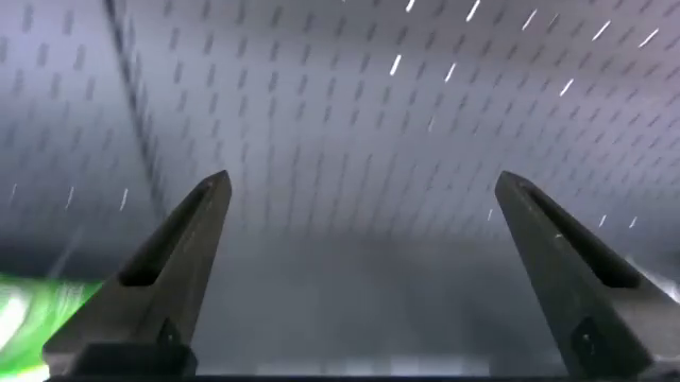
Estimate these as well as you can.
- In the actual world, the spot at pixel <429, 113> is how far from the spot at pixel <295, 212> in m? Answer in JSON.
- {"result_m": 0.186}
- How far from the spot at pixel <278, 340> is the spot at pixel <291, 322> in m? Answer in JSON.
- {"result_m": 0.021}
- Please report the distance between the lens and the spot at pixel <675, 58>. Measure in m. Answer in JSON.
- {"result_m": 0.350}
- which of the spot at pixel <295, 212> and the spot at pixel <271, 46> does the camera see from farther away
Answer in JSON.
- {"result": "spot at pixel <295, 212>"}
